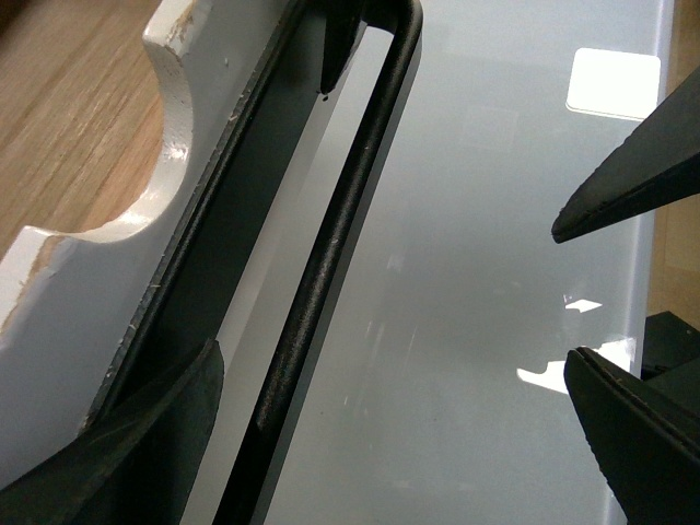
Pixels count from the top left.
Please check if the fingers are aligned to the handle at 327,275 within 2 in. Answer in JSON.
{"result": true}

